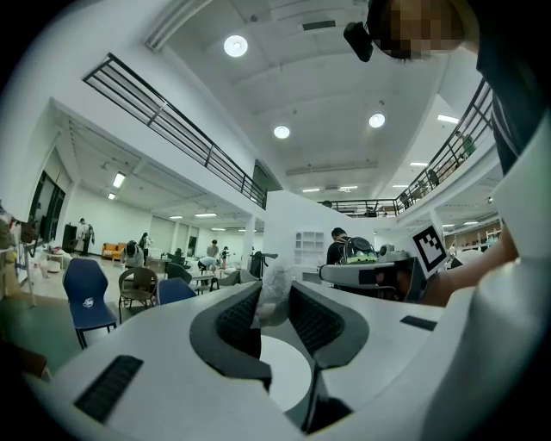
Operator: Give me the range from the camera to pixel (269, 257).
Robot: It's roughly 5303 millimetres from the lens.
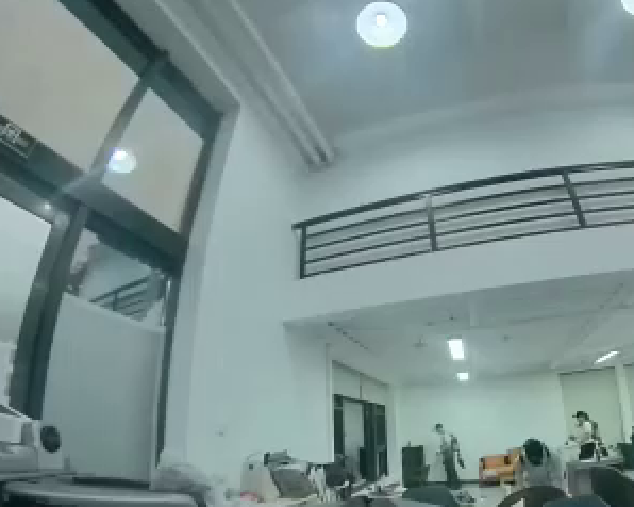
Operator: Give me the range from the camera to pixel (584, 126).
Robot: It's roughly 4714 millimetres from the lens.
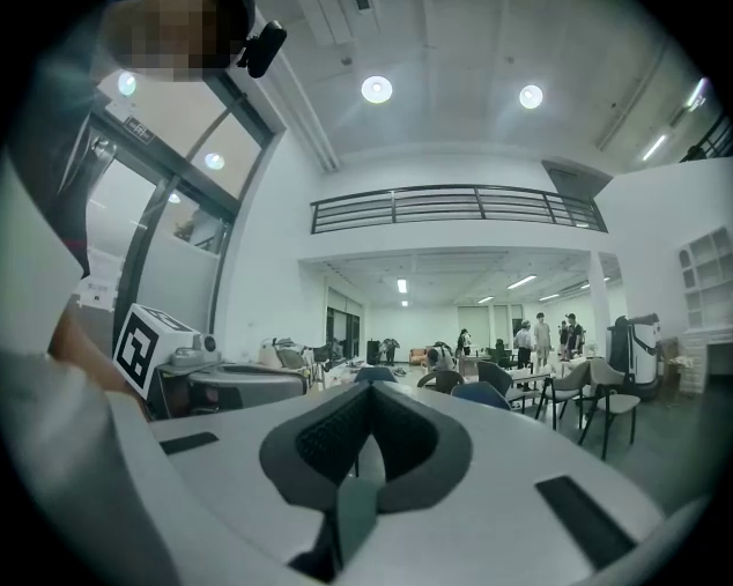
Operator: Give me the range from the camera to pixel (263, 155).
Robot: It's roughly 3264 millimetres from the lens.
